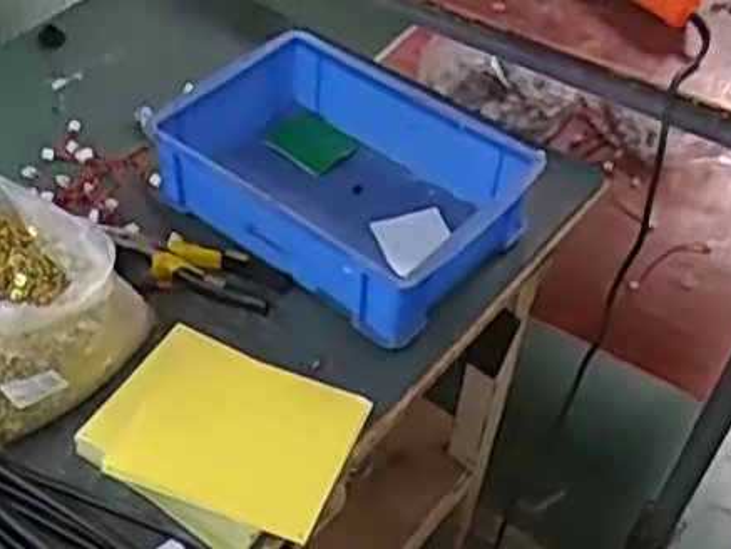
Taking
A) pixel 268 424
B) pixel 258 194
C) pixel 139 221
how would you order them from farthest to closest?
1. pixel 139 221
2. pixel 258 194
3. pixel 268 424

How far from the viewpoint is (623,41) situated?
3.395ft

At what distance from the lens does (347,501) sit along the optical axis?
1199mm

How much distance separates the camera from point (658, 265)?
1.45m

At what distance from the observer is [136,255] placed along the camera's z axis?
34.49 inches

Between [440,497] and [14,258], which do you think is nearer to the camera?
[14,258]

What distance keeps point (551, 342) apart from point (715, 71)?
46.5 cm

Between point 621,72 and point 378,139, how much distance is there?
25.7 centimetres

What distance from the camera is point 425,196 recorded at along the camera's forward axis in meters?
0.95

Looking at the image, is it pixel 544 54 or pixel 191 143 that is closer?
pixel 191 143

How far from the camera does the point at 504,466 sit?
62.21 inches

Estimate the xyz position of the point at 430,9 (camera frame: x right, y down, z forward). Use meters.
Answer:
(0.067, -0.274, 1.065)

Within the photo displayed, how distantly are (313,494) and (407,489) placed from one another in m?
0.53

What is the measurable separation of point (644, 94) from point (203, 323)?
49.6 cm

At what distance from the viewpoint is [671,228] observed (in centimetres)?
152.9

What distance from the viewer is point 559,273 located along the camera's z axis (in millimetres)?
1388

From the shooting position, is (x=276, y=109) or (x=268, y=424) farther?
(x=276, y=109)

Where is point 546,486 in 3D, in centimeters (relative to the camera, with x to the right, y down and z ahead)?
(27.8, 32.7, 159.5)

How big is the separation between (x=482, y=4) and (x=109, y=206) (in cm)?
43.7

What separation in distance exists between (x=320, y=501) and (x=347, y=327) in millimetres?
187

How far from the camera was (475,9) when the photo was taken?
105.6 centimetres

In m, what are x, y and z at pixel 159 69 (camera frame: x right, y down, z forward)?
(-0.224, -0.223, 1.108)

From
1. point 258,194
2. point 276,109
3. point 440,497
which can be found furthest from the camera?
point 440,497
